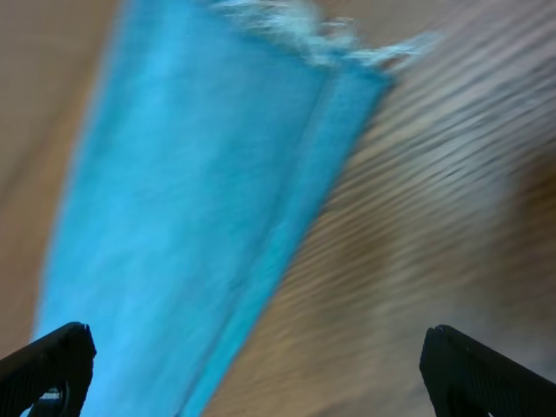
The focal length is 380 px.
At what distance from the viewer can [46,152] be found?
28.4 cm

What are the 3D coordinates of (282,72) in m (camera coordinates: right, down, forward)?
(0.002, -0.061, 0.169)

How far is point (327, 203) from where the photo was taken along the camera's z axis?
169mm

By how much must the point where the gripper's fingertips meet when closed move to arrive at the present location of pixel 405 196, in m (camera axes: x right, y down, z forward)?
(0.056, -0.039, 0.057)

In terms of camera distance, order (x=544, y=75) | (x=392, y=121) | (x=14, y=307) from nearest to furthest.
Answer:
(x=544, y=75), (x=392, y=121), (x=14, y=307)

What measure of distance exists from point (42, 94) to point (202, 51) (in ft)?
0.497

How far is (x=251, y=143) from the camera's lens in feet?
0.592

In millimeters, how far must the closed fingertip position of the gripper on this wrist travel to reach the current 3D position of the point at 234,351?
122

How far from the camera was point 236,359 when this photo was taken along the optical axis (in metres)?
0.208

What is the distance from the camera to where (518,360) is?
0.139 meters

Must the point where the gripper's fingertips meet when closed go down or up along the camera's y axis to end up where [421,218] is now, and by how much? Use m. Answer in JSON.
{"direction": "up", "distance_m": 0.031}

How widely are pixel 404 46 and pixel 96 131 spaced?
0.652 feet

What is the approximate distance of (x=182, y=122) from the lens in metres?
0.203

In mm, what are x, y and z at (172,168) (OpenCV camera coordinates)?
(-61, -23, 212)

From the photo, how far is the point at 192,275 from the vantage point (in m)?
0.213

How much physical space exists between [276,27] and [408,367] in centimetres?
15.8

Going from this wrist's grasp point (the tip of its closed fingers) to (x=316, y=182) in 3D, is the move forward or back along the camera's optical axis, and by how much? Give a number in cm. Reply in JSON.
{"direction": "forward", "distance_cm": 7.2}

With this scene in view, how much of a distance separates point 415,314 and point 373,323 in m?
0.019

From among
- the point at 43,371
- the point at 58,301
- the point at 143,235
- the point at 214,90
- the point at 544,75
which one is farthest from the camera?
the point at 58,301

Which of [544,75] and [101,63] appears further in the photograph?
[101,63]

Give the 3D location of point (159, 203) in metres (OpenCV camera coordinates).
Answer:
(-0.071, -0.003, 0.220)

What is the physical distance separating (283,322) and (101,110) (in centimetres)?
17.9

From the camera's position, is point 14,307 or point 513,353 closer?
point 513,353

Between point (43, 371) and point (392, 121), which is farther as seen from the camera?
point (392, 121)

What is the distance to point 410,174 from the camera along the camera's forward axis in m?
0.149

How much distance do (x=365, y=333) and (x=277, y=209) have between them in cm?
6.8

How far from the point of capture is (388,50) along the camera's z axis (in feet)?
0.484
